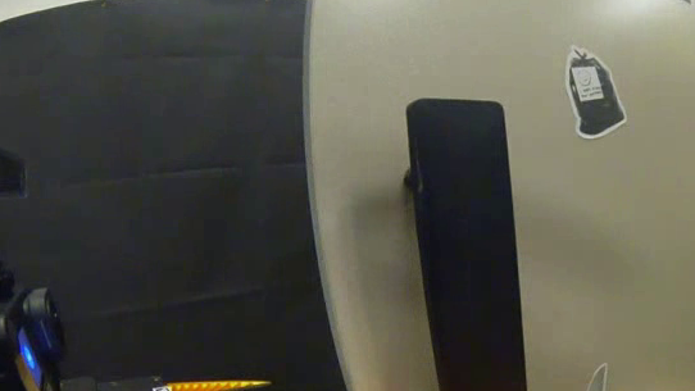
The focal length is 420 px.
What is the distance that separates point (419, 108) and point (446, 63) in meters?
0.036

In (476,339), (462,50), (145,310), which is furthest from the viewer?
(145,310)

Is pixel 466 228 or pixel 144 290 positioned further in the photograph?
pixel 144 290

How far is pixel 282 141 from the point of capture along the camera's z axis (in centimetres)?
77.4

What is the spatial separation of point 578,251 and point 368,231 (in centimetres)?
8.3

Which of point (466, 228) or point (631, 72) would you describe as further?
point (631, 72)

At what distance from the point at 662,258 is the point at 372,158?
0.149m

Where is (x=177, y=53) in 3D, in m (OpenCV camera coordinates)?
(-0.335, -0.291, 0.666)

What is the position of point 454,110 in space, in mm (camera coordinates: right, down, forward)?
(26, -25, 100)

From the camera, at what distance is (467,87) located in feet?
0.410

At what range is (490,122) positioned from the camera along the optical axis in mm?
100

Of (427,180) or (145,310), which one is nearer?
(427,180)

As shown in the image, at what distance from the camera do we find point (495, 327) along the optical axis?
9.8cm

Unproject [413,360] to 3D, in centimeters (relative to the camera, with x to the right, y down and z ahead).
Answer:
(1.7, 5.5, 11.2)

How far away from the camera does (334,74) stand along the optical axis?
11.5 centimetres

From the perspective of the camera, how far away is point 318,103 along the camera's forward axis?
11.4 cm

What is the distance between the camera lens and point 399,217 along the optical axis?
0.115 metres

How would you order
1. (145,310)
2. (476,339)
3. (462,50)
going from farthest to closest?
1. (145,310)
2. (462,50)
3. (476,339)

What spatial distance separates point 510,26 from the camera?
0.133 metres

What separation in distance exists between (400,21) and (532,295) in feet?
0.373

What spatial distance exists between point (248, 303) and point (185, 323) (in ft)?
0.412

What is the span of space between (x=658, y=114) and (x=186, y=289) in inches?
27.30

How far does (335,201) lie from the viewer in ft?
0.370
